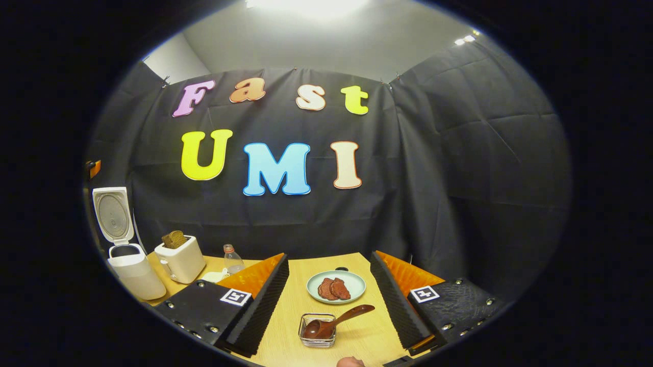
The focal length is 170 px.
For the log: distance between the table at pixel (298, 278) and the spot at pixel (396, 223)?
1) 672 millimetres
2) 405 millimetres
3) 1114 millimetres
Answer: 1)
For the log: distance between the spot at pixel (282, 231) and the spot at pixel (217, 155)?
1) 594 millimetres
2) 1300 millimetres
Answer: 1)
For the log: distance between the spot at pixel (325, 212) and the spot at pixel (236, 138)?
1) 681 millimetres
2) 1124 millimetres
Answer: 1)
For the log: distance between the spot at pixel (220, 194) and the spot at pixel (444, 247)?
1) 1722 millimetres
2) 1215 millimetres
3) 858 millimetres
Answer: 2)
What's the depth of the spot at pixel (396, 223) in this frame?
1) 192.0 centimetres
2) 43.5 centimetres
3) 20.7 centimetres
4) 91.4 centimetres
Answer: 4)
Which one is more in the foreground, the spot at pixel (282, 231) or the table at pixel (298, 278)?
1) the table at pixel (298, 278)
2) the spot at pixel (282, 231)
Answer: 1)
